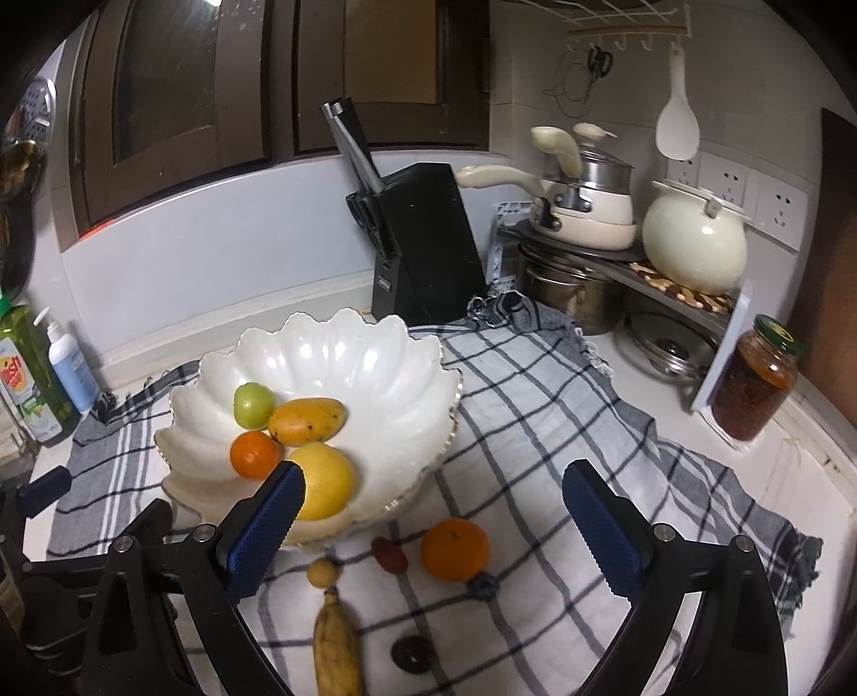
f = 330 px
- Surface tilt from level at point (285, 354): 48°
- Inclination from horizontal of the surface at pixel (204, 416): 54°
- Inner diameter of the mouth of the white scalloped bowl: 10.7 in
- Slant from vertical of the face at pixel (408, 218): 1°
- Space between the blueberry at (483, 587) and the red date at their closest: 1.7 in
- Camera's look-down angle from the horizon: 33°
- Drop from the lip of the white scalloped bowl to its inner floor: 2.4 in
